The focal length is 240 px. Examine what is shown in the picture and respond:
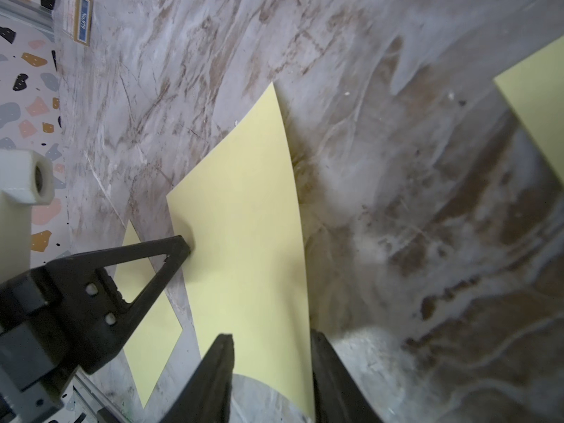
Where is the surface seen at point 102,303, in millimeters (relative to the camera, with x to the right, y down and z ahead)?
(-114, 54, 145)

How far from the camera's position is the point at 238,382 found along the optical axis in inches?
6.48

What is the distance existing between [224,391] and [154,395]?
23.4cm

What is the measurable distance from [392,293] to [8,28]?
835 mm

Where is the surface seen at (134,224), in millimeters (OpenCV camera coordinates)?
(-169, 14, 263)

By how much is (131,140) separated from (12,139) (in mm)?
439

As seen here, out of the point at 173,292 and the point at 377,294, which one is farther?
the point at 173,292

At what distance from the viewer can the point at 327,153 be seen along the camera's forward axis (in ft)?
0.39

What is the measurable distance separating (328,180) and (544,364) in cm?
9.3

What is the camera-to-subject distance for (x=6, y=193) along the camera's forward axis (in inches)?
5.11

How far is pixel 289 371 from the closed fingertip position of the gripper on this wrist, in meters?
0.05

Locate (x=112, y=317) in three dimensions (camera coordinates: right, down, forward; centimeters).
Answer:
(-10.8, 6.3, 14.7)

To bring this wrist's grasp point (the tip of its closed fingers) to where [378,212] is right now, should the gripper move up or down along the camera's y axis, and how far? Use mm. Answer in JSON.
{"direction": "up", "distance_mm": 50}

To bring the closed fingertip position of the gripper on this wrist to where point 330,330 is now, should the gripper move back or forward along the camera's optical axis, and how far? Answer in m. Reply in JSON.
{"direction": "forward", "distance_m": 0.026}

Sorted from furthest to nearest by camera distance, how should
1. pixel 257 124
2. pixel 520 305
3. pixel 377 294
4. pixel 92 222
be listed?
pixel 92 222 > pixel 257 124 > pixel 377 294 > pixel 520 305

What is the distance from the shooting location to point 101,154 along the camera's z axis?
32.5 centimetres

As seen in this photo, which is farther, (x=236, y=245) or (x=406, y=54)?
(x=236, y=245)

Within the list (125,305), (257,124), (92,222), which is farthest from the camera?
(92,222)

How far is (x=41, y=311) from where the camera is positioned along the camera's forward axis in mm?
122

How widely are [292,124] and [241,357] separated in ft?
0.47

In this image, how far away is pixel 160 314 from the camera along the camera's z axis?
0.23 meters

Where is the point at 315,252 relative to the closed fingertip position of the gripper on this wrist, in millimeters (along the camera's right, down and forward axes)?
(21, -30, 29)

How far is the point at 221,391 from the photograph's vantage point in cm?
8.1

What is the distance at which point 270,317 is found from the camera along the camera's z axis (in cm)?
14.1

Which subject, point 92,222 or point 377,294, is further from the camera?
point 92,222

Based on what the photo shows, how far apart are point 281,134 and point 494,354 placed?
123mm

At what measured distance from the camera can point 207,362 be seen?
0.08 meters
